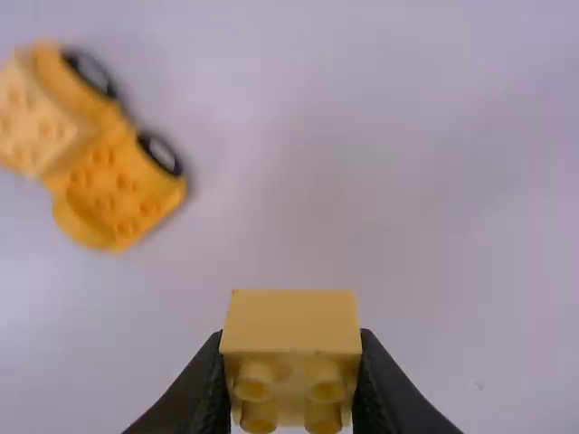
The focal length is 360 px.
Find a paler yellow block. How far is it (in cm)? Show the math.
Location: (290, 348)
Endpoints: (224, 361), (358, 361)
Size in pixels = 358 - 224 = 134 px
Real size: about 3.0 cm
Distance = focal length * real size / size in pixels = 360 * 3.0 / 134 = 8.1 cm
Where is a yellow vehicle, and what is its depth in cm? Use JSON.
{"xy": [113, 176], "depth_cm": 16.8}
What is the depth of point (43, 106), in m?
0.144
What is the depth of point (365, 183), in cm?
19.0
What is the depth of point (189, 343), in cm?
21.3
